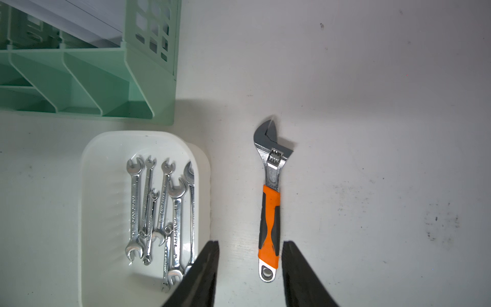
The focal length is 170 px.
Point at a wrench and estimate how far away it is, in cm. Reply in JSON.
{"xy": [135, 168], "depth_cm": 27.0}
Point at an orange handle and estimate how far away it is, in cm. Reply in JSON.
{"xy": [268, 255], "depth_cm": 22.6}
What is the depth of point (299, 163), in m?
0.231
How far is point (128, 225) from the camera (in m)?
0.278
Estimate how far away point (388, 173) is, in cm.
21.4
